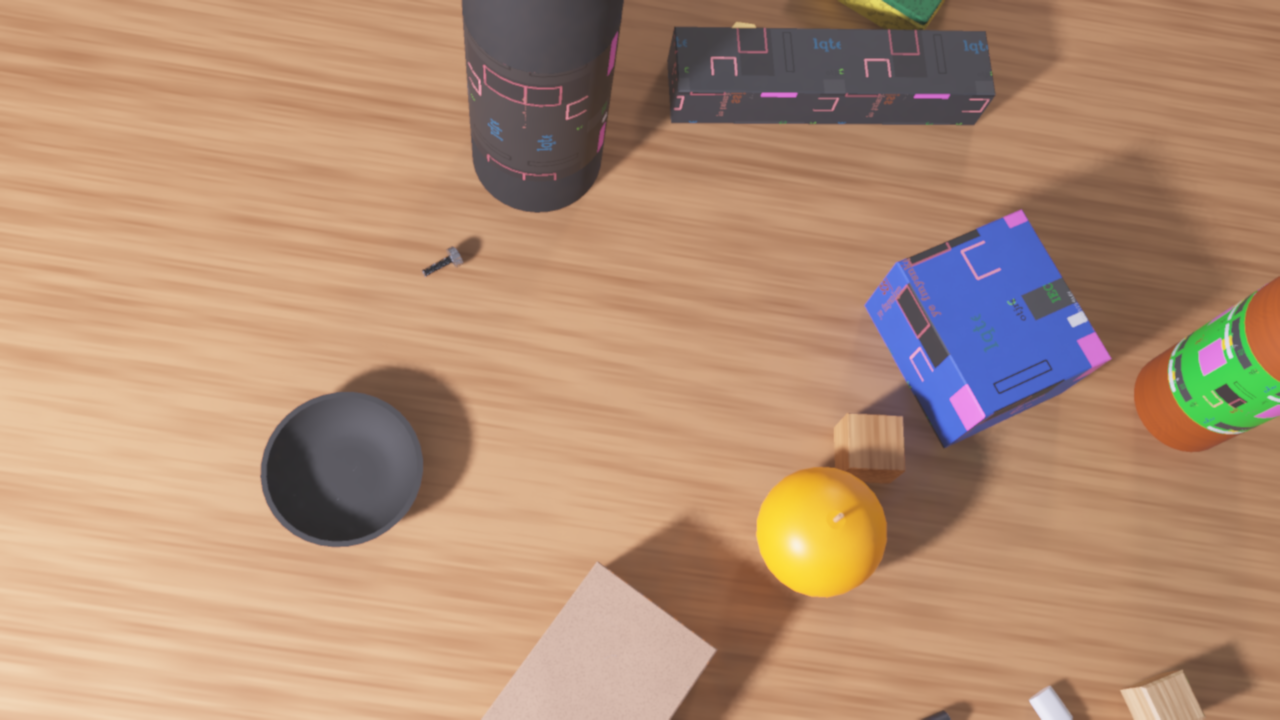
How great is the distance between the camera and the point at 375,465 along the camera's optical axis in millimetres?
654

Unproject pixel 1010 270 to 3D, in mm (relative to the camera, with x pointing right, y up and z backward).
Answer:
(197, 48, -659)

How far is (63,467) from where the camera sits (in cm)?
64.2

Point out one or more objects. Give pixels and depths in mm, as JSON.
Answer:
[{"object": "block", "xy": [870, 447], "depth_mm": 656}]

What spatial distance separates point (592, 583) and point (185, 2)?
0.426 metres

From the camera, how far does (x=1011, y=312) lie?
65.1 centimetres

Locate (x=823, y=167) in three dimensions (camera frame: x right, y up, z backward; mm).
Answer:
(110, 115, -741)

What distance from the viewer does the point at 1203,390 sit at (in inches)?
25.43

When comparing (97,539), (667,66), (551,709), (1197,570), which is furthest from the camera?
(667,66)

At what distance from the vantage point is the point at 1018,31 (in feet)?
2.579

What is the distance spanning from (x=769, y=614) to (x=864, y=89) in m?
0.305

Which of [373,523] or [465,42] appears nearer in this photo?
[465,42]

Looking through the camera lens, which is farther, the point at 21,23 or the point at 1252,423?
the point at 21,23

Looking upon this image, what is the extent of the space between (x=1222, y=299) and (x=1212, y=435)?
0.108 metres

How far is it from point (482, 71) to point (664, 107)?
0.579 ft

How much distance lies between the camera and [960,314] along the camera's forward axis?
648 mm

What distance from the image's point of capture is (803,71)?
71.8cm

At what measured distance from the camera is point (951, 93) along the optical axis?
0.723 m
